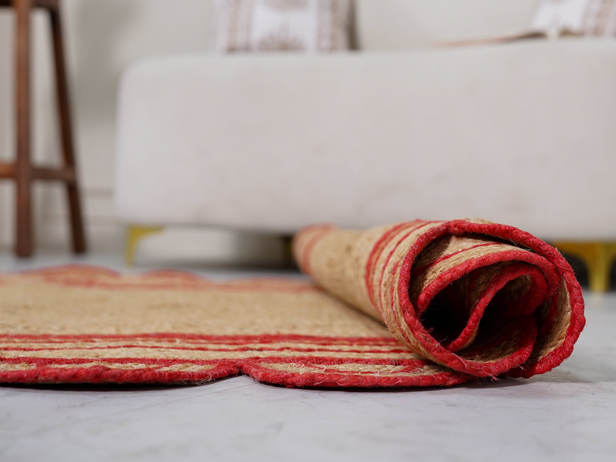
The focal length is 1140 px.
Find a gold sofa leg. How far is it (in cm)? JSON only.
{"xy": [597, 259], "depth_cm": 224.0}
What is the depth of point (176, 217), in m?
2.51
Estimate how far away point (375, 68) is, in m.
2.42
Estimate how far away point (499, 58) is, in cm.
232.2
